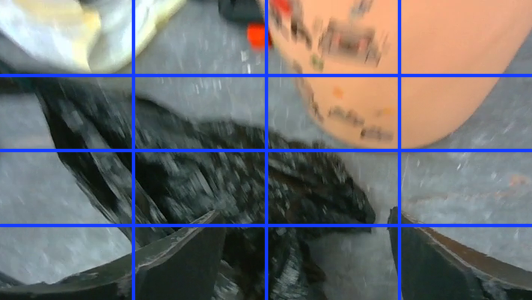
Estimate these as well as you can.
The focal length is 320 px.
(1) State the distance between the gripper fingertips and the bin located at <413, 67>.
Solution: 12.0 cm
